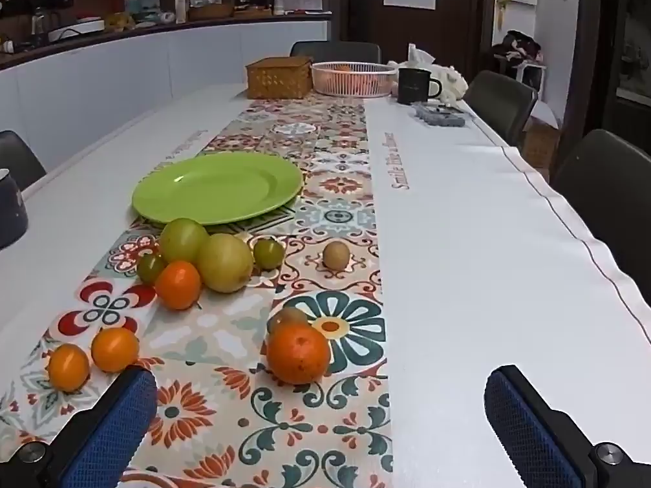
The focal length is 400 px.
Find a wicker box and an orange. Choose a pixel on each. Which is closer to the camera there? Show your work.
Wicker box: at (270, 77), depth ≈ 100.0 cm
Orange: at (295, 348), depth ≈ 24.5 cm
Comparison: 24.5 < 100.0
Answer: orange
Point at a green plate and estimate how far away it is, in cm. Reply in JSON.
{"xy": [224, 187], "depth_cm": 51.6}
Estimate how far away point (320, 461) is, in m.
0.210
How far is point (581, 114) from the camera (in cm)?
161.2
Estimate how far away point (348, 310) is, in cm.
32.4
